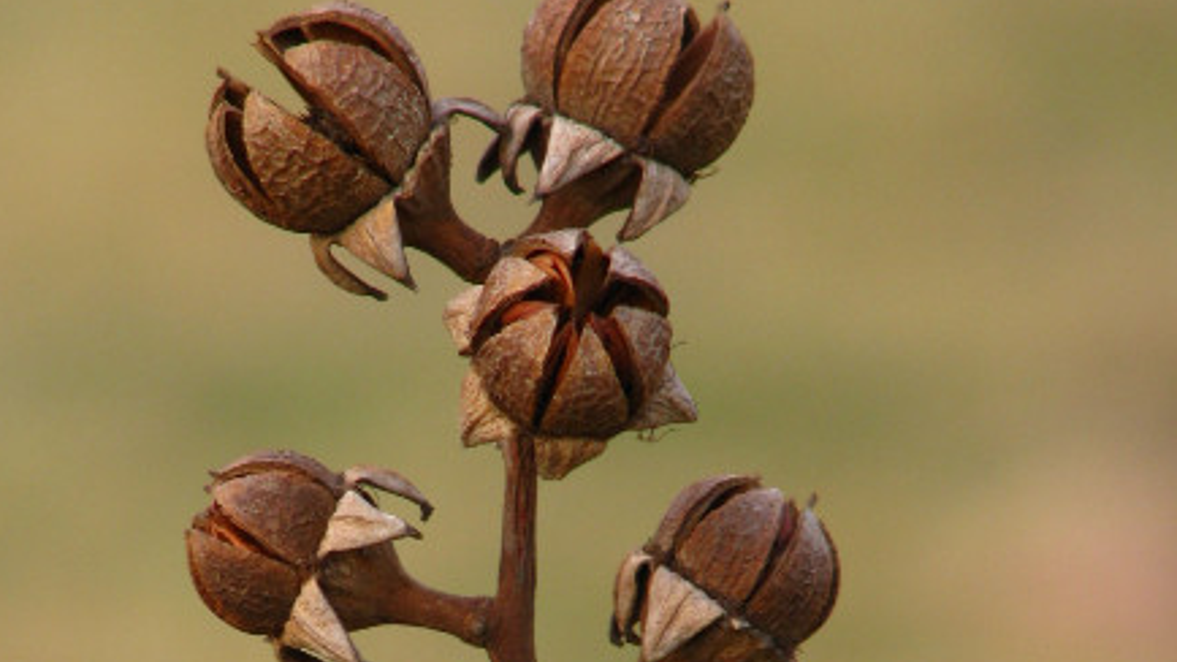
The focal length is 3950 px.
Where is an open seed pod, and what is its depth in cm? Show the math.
Position in the image: (329, 137)
Edge pixels: (321, 6), (343, 288)
Size in pixels = sqrt((343 - 321)^2 + (288 - 6)^2) = 283 px
Physical size ≈ 1.4 cm
Distance = focal length * physical size / size in pixels = 3950 * 1.4 / 283 = 19.5 cm
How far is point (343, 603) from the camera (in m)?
0.201
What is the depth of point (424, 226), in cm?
20.0
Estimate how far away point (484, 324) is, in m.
0.189
